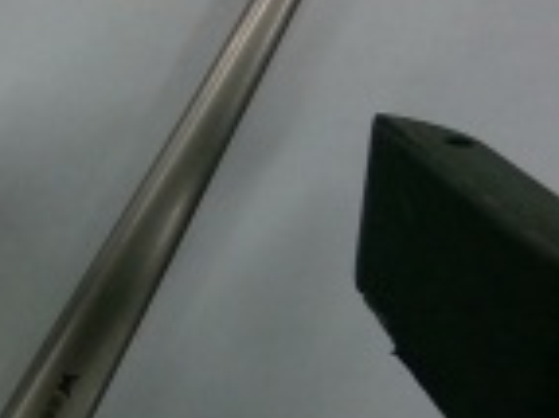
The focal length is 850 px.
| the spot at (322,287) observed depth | 141 mm |
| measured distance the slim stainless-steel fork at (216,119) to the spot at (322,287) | 32 mm |
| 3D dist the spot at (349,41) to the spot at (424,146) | 44 mm |
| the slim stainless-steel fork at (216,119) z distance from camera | 131 mm |
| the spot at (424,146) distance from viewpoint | 97 mm |
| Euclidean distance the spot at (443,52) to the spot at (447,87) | 6 mm |
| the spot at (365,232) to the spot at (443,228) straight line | 18 mm |
